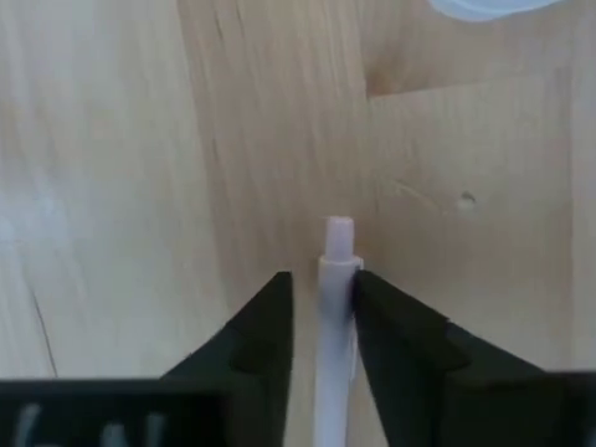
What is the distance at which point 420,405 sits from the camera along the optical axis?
0.068 m

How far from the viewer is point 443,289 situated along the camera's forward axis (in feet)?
0.356

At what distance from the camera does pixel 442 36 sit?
0.317 ft

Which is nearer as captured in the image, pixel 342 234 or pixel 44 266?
pixel 342 234

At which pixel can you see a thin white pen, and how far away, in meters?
(337, 288), 0.108 meters

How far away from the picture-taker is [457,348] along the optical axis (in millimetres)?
66

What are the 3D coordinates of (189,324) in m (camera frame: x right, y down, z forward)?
(-0.034, 0.031, 0.123)

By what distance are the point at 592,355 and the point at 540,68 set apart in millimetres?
74

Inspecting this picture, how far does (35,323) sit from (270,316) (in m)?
0.102

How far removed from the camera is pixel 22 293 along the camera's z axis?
0.432ft

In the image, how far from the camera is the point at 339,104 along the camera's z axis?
104 millimetres

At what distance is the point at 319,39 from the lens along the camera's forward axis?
101 millimetres

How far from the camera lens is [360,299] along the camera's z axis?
98 millimetres

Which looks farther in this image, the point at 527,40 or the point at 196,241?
the point at 196,241

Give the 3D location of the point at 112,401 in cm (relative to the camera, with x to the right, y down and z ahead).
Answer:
(-1.6, 1.5, 3.4)

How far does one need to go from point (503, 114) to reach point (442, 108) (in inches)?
0.56

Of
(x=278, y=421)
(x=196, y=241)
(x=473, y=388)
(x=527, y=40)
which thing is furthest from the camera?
(x=196, y=241)
